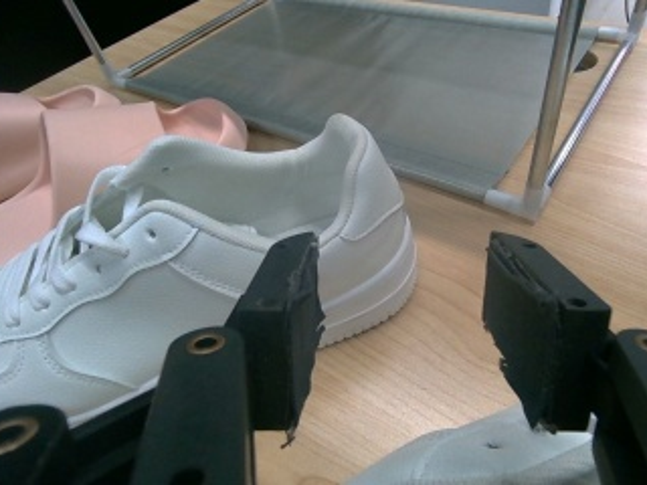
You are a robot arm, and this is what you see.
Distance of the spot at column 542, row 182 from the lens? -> 25.0 cm
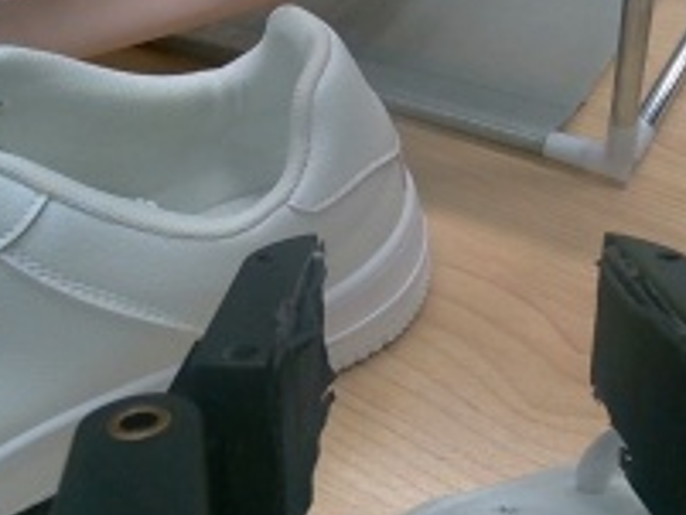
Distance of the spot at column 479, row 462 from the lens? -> 21.7 cm
